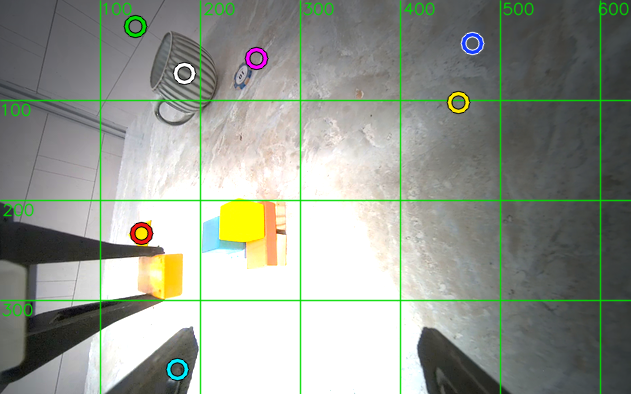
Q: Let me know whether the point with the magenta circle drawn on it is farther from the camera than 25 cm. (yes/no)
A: yes
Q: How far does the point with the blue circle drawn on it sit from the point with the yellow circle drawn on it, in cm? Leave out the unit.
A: 4.0
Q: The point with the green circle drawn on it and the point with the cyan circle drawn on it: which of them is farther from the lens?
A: point with the green circle drawn on it
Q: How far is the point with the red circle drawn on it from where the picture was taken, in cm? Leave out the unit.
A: 44.2
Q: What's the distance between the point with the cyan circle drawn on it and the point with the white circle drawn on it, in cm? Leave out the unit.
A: 38.3
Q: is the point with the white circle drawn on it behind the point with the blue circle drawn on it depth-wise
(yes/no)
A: yes
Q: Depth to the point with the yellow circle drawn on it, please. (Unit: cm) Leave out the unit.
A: 16.9
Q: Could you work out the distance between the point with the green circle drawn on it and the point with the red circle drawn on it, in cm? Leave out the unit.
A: 39.9
